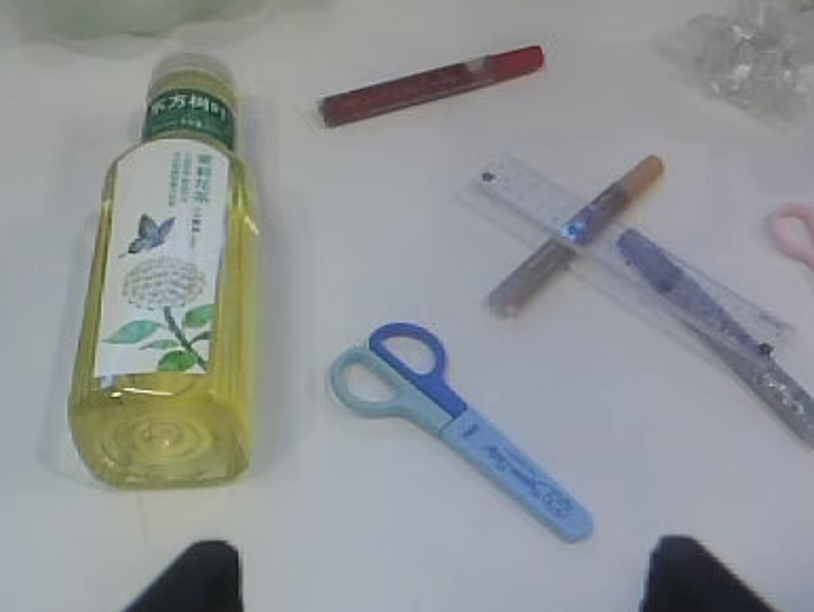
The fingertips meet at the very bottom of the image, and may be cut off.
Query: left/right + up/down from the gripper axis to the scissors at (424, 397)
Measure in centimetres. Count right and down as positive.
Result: (-0.3, 10.1)
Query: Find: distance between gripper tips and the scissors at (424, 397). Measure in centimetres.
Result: 30.0
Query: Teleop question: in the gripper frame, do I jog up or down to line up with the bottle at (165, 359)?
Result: down
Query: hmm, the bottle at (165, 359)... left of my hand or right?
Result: left
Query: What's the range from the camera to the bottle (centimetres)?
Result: 35.0
